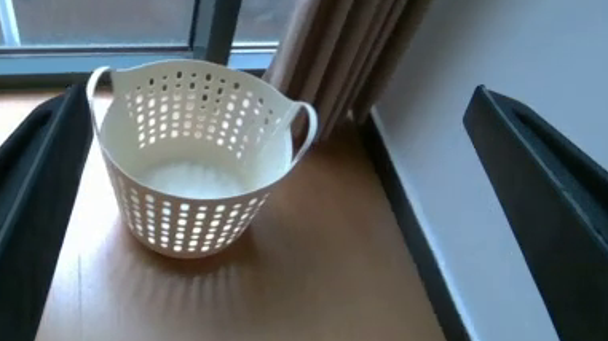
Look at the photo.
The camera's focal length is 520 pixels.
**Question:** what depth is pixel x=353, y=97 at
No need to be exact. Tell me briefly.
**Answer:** Pixel x=353, y=97 sits 1.45 m from the camera.

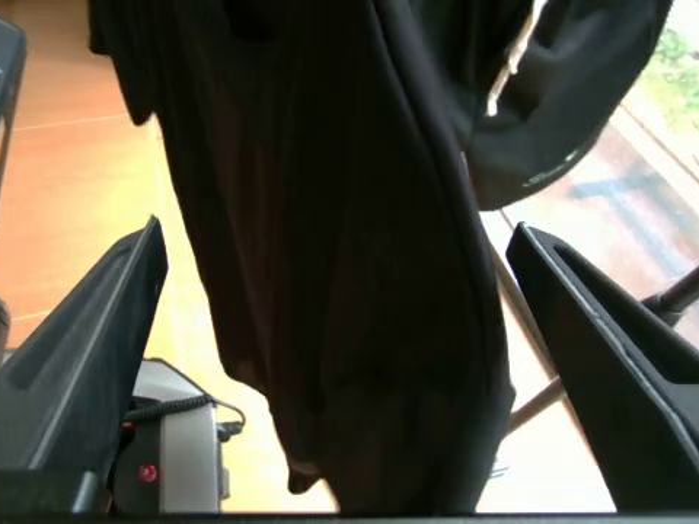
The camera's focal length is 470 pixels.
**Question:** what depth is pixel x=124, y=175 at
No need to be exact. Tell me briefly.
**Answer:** Pixel x=124, y=175 sits 1.48 m from the camera.

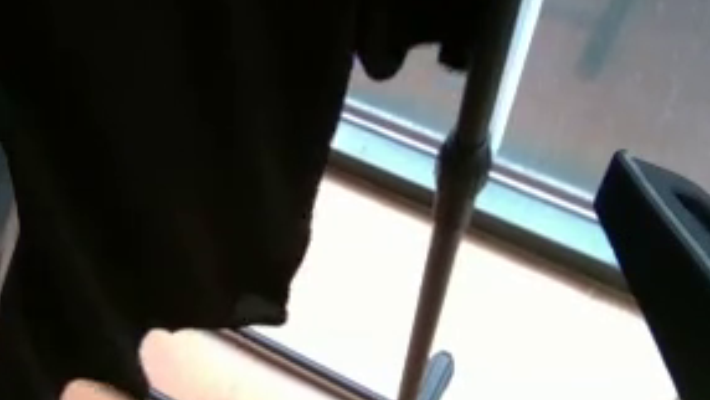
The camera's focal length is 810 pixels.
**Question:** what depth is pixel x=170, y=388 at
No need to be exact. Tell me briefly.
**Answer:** Pixel x=170, y=388 sits 1.20 m from the camera.

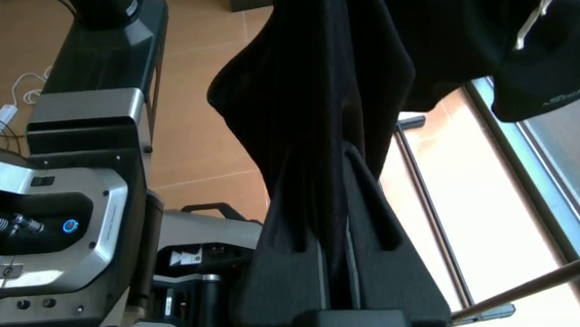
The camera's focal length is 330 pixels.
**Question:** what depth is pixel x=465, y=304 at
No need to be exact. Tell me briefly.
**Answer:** Pixel x=465, y=304 sits 0.99 m from the camera.

